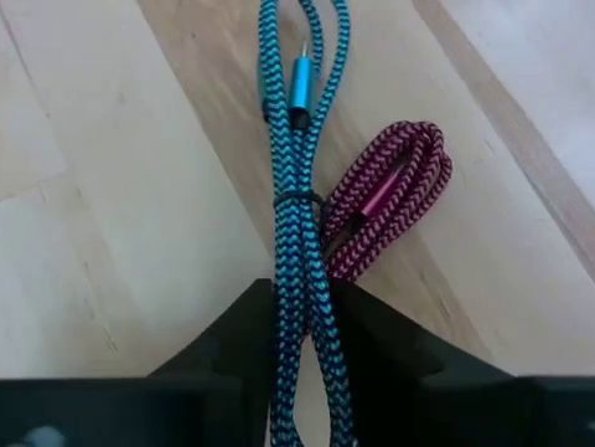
Guess how far the spot at pixel column 140, row 303 is from the lens. Answer in a sentence.
I'd estimate 114 mm.
Guess how far the spot at pixel column 14, row 20 is from the lens. Answer in a sentence.
I'd estimate 126 mm.
Guess how far the spot at pixel column 574, row 133 is from the lens. Answer in a sentence.
I'd estimate 143 mm.
Guess how far the spot at pixel column 466, row 112 is from the lens. Answer in a sentence.
I'd estimate 140 mm.
Guess how far the spot at pixel column 575, row 123 is from the lens. Answer in a sentence.
I'd estimate 144 mm.
Guess how far the spot at pixel column 301, row 217 is from the lens. Answer in a sentence.
I'd estimate 101 mm.
How far off is the spot at pixel column 391, row 240 from whoever took this picture? Tell me briefly.
116 mm or so.
Estimate the real-world distance between the spot at pixel column 391, row 240 and the spot at pixel column 466, row 112. Tell me briefly.
57 mm or so.
